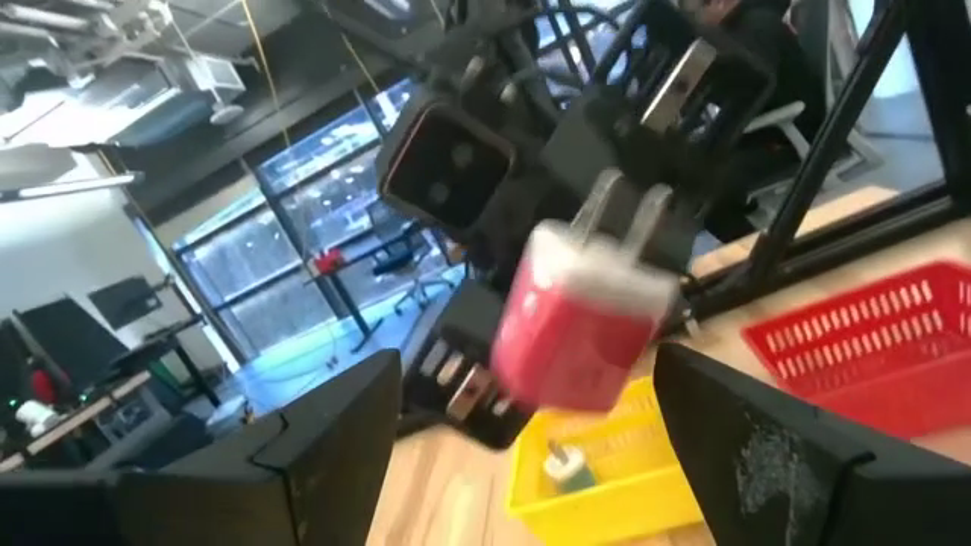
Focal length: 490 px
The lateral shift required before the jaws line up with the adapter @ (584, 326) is 0.9 cm to the right.
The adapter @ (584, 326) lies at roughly 9.9 cm from the camera.
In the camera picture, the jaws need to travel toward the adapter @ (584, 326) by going up.
